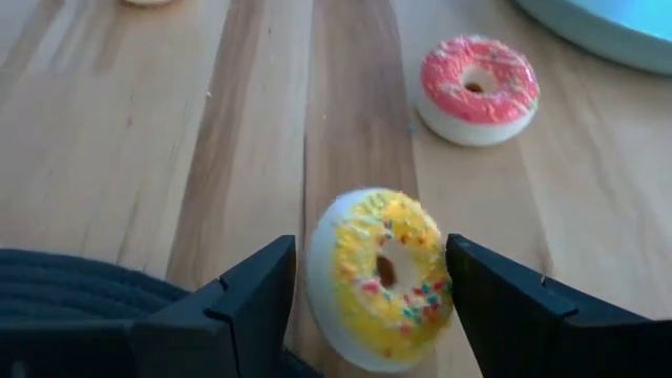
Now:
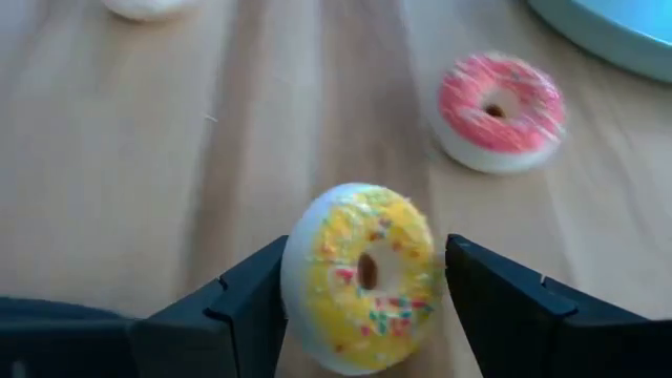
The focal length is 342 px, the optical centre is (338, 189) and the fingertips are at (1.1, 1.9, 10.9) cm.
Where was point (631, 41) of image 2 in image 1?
[606, 28]
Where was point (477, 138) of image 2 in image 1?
[457, 111]
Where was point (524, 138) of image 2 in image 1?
[500, 110]
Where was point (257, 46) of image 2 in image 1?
[255, 32]
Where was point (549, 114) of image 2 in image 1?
[523, 89]
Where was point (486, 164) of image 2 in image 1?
[465, 136]
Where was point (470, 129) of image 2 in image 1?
[451, 104]
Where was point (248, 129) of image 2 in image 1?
[243, 107]
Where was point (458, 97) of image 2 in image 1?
[440, 75]
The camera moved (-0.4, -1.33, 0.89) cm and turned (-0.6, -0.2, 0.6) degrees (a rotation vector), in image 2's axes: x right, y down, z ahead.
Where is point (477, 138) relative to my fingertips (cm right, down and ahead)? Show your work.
In image 1: (457, 111)
Lens distortion: small
Corrected for the turn = (457, 111) rotated by (0.6, 0.2, -0.6) degrees = (458, 106)
Parallax in y = 106 − 138 = -32 px
Pixels from centre = 106 − 189 = -83 px
Depth = (focal length × move down − pixels from centre × move ahead) ÷ parallax = (342 × (-1.33) − (-83) × 0.89) ÷ (-32) = (-454.86 − (-73.87)) ÷ (-32) = -380.99 ÷ (-32) = 11.9 cm
Right of the camera = (x − centre x) × depth ÷ focal length = (477 − 338) × 11.9 ÷ 342 = 4.8 cm
Down from the camera = (y − centre y) × depth ÷ focal length = (138 − 189) × 11.9 ÷ 342 = -1.8 cm
From the fingertips = (right, down, depth) − fingertips = (4.8, -1.8, 11.9) − (1.1, 1.9, 10.9) = (3.7, -3.7, 1.0) cm
If I closed now, would that point be between the fingertips? no
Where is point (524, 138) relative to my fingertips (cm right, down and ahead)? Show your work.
In image 1: (500, 110)
Lens distortion: small
Corrected for the turn = (500, 110) rotated by (0.6, 0.2, -0.6) degrees = (501, 104)
Parallax in y = 104 − 138 = -34 px
Pixels from centre = 104 − 189 = -85 px
Depth = (focal length × move down − pixels from centre × move ahead) ÷ parallax = (342 × (-1.33) − (-85) × 0.89) ÷ (-34) = (-454.86 − (-75.65)) ÷ (-34) = -379.21 ÷ (-34) = 11.2 cm
Right of the camera = (x − centre x) × depth ÷ focal length = (524 − 338) × 11.2 ÷ 342 = 6.1 cm
Down from the camera = (y − centre y) × depth ÷ focal length = (138 − 189) × 11.2 ÷ 342 = -1.7 cm
From the fingertips = (right, down, depth) − fingertips = (6.1, -1.7, 11.2) − (1.1, 1.9, 10.9) = (5.0, -3.6, 0.3) cm
If I closed now, would that point be between the fingertips? no
